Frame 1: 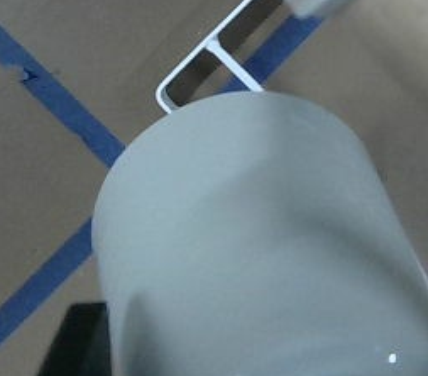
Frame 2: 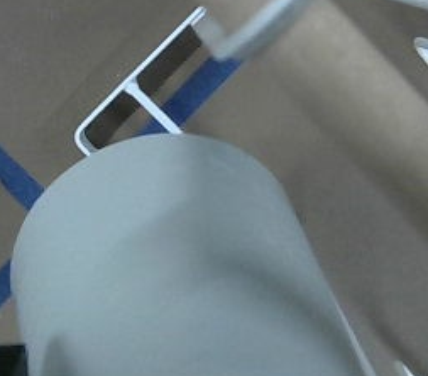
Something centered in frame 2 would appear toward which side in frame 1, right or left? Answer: right
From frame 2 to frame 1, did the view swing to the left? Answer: yes
